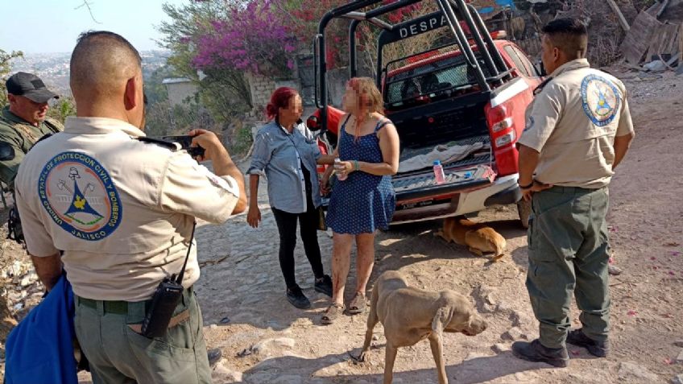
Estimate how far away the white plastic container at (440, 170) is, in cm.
462.1
